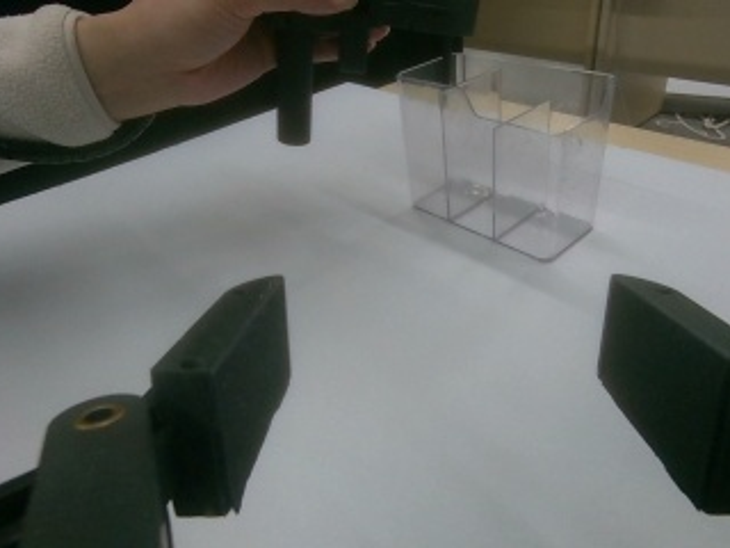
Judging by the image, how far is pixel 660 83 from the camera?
1903 millimetres

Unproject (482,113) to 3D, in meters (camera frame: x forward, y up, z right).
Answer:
(0.337, 0.111, 0.082)

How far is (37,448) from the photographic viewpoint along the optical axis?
0.836 ft

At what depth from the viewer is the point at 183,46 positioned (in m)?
0.28

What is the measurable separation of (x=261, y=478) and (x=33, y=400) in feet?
0.49

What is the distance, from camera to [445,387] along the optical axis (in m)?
0.24

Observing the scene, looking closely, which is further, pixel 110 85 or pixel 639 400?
pixel 110 85

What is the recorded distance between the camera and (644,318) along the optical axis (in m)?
0.08

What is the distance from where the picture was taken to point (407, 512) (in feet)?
0.65

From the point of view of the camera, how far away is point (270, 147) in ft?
1.73

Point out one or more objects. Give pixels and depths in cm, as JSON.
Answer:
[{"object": "container", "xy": [505, 147], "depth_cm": 28.5}]

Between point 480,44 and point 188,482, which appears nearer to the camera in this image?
point 188,482

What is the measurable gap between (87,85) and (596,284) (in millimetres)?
317

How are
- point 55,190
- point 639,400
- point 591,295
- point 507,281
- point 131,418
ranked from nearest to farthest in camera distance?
1. point 131,418
2. point 639,400
3. point 591,295
4. point 507,281
5. point 55,190

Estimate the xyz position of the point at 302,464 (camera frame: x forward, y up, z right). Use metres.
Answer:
(0.223, -0.085, -0.027)

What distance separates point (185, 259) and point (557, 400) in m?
0.28

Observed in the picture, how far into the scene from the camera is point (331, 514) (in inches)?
7.96

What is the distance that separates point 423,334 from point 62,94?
0.25m
